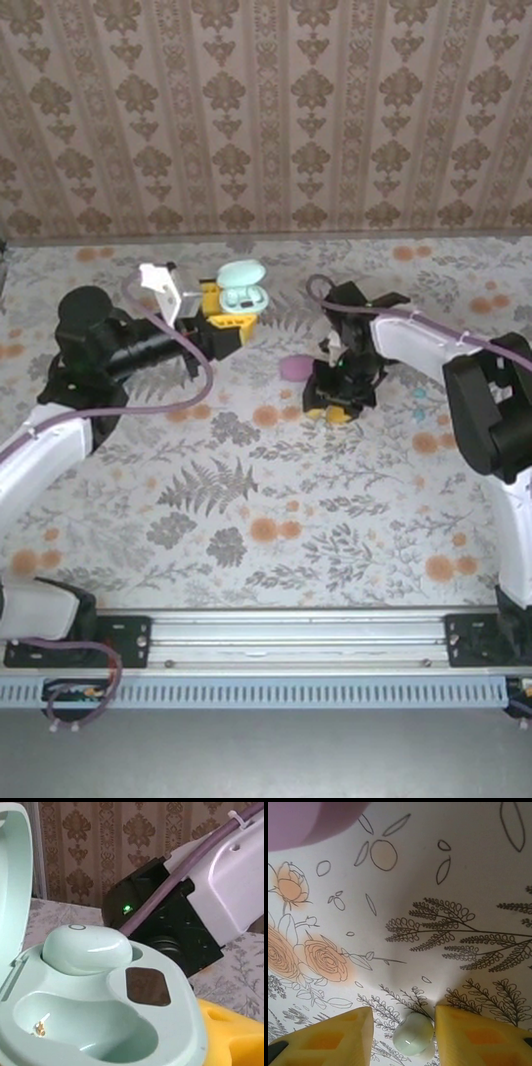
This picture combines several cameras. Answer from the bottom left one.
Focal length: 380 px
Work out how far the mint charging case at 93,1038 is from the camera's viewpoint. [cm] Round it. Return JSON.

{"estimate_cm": 7}

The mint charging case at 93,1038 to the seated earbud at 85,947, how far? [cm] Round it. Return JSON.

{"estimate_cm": 2}

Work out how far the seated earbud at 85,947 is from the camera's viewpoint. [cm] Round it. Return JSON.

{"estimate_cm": 8}

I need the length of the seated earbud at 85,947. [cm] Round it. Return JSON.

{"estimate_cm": 2}

